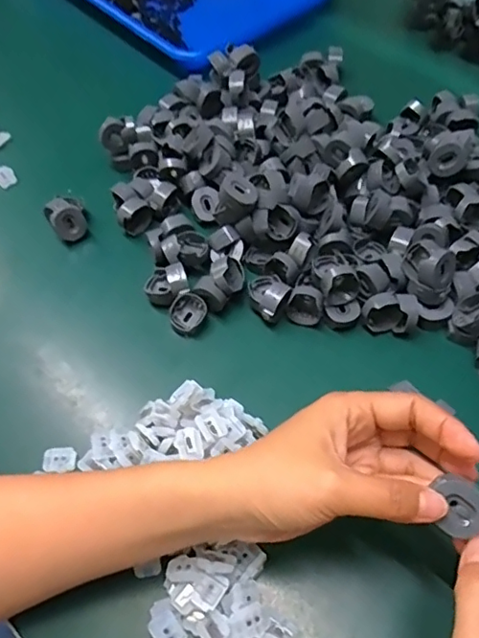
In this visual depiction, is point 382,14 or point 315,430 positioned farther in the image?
point 382,14

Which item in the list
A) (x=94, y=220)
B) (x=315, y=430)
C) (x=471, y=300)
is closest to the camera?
(x=315, y=430)

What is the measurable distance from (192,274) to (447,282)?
0.19m

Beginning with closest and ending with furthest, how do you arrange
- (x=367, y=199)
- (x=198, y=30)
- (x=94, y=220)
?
(x=367, y=199) < (x=94, y=220) < (x=198, y=30)

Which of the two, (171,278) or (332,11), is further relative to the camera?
(332,11)

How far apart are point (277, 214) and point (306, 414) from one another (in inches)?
7.98

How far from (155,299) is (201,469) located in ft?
0.60

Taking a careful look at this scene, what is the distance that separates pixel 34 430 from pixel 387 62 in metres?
0.51

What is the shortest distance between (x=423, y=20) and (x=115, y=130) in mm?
370

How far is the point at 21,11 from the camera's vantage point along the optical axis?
0.71 metres

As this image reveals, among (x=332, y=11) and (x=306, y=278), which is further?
(x=332, y=11)

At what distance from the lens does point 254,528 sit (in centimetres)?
26.1

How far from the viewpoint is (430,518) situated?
0.24 m

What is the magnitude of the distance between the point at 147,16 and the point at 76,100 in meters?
0.12

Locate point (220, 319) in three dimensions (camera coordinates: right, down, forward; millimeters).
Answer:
(-15, 2, 417)

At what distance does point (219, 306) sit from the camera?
16.28 inches

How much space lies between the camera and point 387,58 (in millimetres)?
613

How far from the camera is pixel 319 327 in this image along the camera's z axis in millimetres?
406

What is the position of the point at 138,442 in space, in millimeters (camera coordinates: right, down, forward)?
(-66, 81, 348)

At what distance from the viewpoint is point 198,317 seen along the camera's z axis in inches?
16.33

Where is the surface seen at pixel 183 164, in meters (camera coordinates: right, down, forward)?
(-0.047, -0.126, 0.466)

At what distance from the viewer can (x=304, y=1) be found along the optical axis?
65.2 cm

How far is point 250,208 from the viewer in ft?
1.41
